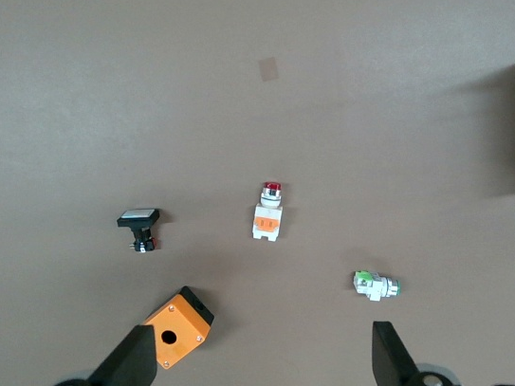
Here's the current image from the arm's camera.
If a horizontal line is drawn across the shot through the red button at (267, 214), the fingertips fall below it.
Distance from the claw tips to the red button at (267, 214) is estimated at 358mm.
